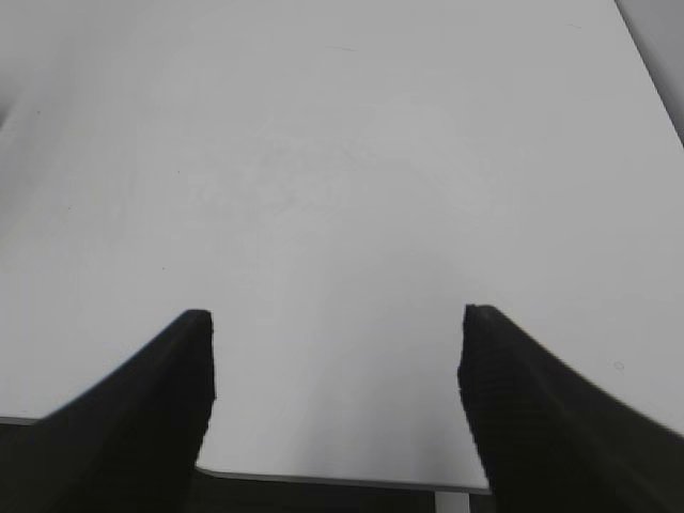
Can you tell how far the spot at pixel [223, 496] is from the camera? Around 32.5 centimeters.
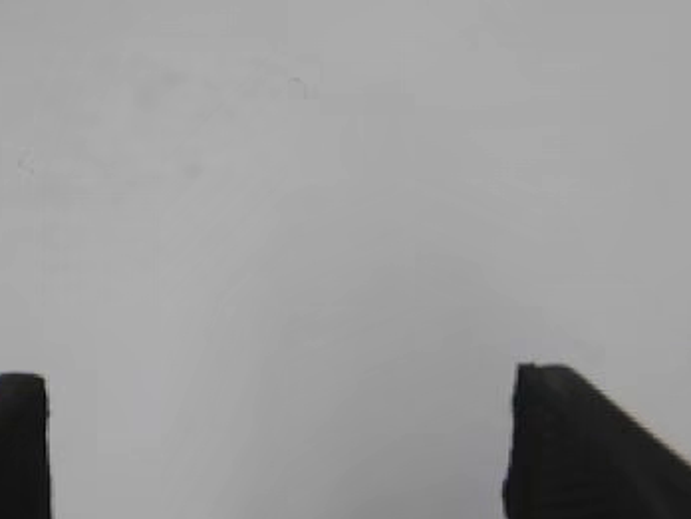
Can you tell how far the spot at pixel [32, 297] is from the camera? Around 40.0 centimeters.
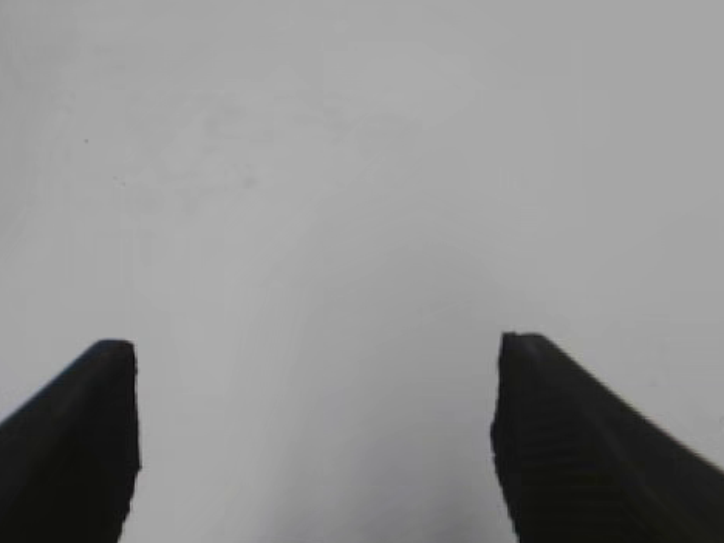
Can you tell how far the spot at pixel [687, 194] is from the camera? Around 45.8 centimeters.
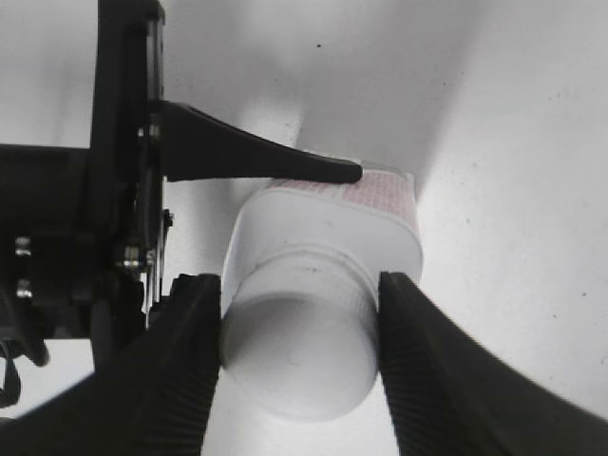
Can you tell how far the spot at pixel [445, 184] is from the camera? Around 21.2 centimeters.
